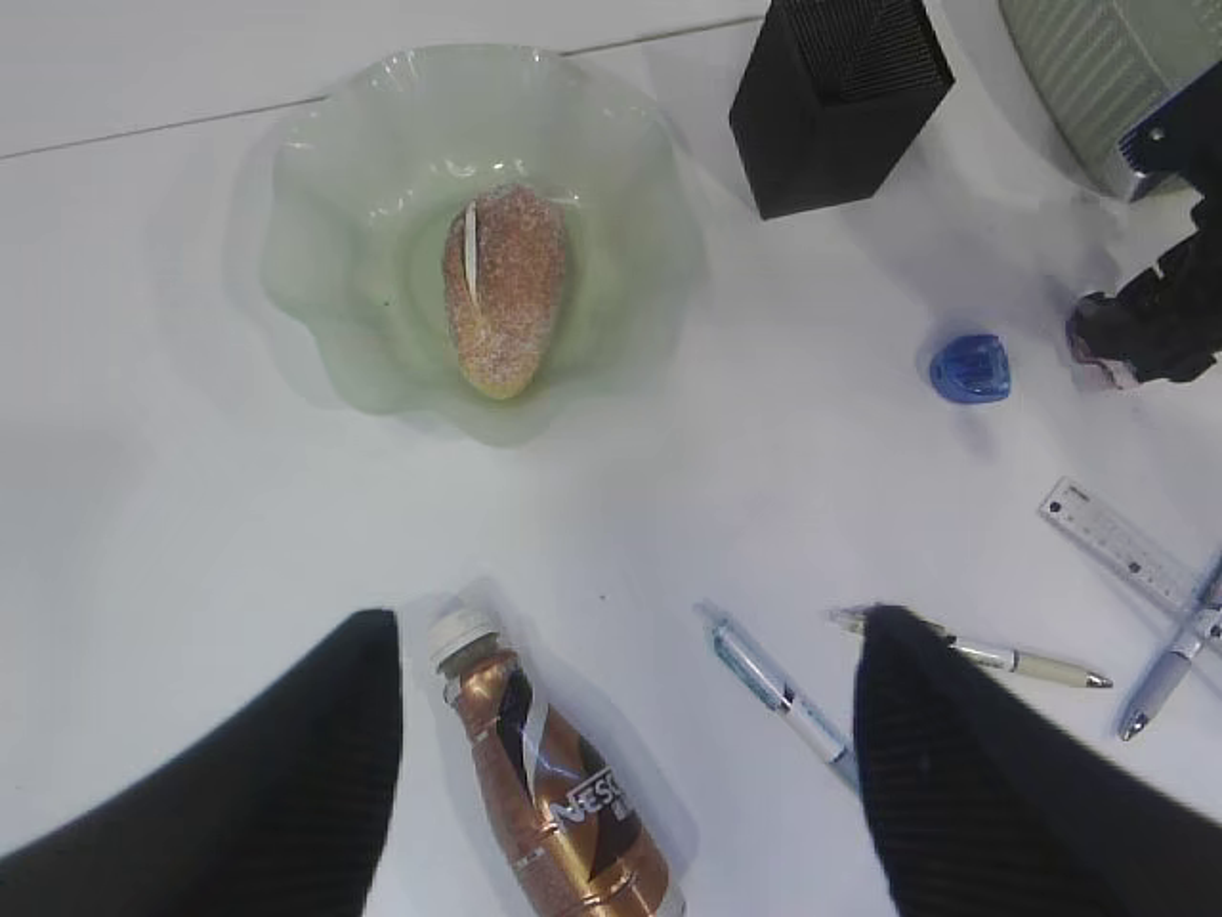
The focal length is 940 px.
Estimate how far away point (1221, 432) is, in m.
0.533
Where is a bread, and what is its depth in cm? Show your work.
Position in the image: (503, 306)
Edges: (504, 186), (504, 398)
Size in pixels = 398 − 186 = 212 px
Real size ≈ 10.9 cm
Depth = focal length × real size / size in pixels = 940 × 10.9 / 212 = 48.3 cm
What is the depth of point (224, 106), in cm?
53.5
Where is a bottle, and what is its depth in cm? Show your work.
Position in the image: (583, 854)
Edges: (487, 810), (592, 747)
Size in pixels = √((592 − 487)² + (810 − 747)²) = 122 px
Real size ≈ 5.2 cm
Depth = focal length × real size / size in pixels = 940 × 5.2 / 122 = 40.1 cm
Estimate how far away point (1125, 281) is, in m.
0.560
